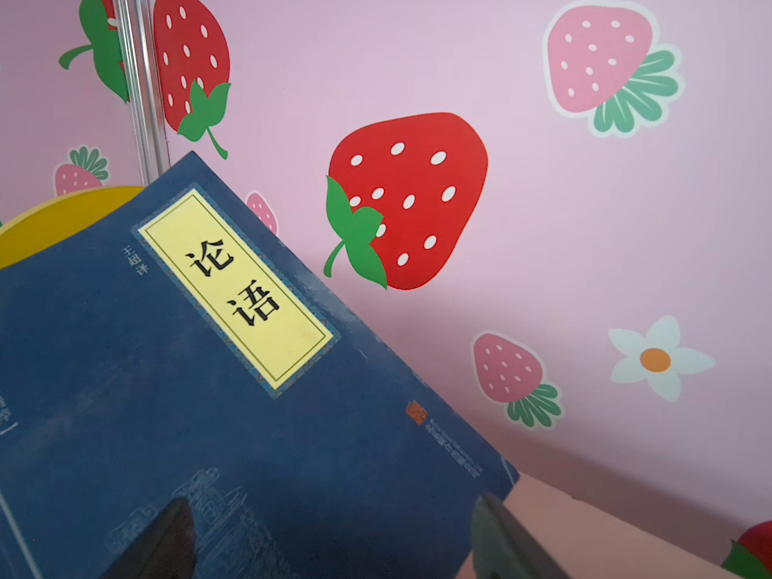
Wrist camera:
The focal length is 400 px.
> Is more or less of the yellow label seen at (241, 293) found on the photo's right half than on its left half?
less
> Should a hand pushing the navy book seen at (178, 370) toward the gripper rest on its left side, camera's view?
yes
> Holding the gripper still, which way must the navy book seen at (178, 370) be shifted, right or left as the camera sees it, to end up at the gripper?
right
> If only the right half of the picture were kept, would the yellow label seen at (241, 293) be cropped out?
yes
